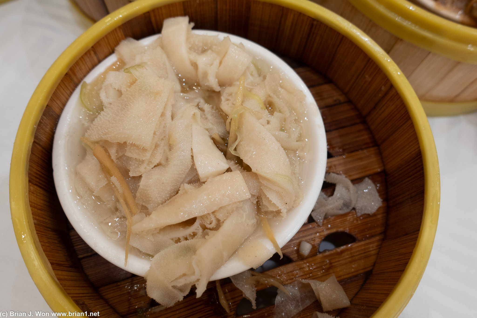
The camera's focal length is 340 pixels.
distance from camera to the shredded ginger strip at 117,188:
15 centimetres
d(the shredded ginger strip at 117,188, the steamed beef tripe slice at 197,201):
4 centimetres
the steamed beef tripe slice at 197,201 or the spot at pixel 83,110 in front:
The steamed beef tripe slice at 197,201
